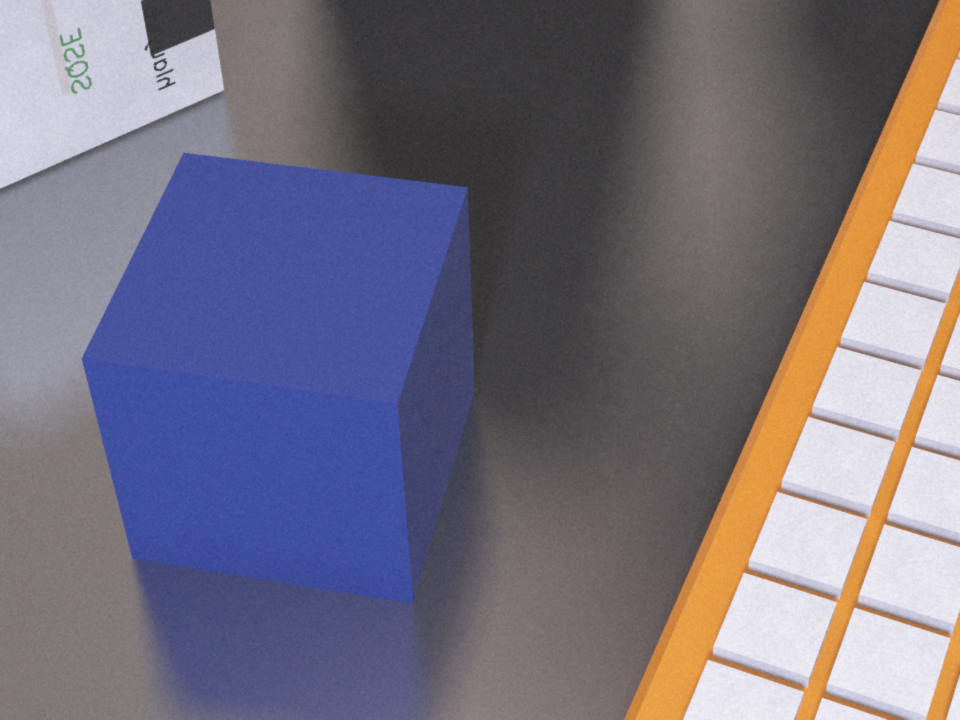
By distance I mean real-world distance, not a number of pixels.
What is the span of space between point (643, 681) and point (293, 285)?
0.286 ft

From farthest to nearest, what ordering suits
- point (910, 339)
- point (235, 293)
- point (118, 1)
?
1. point (118, 1)
2. point (910, 339)
3. point (235, 293)

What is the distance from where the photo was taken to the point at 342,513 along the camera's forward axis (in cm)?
31.6

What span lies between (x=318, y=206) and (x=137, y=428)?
0.05 meters

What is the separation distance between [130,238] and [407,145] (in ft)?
0.21

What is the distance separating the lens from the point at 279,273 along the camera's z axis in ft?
1.03

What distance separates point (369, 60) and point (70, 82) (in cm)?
7.3

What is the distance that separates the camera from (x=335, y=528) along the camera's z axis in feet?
1.05

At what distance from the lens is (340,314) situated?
307 millimetres

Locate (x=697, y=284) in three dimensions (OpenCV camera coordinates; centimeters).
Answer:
(4.5, -1.6, 38.5)

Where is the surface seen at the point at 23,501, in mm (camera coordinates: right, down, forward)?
(-85, 26, 349)

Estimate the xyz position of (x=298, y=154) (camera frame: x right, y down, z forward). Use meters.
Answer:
(-0.041, -0.046, 0.417)

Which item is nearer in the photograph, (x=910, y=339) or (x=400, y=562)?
(x=400, y=562)

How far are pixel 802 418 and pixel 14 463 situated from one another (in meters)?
0.15

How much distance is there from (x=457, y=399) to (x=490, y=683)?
5.6 centimetres

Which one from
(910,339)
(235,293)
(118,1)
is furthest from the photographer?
(118,1)

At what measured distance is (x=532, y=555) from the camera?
1.107ft

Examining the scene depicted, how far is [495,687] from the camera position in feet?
1.04

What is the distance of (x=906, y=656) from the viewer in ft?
0.98

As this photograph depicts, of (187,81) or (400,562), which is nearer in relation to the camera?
(400,562)

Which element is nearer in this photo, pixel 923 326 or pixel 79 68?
pixel 923 326

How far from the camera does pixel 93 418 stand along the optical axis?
14.29 inches

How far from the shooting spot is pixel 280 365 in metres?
0.30
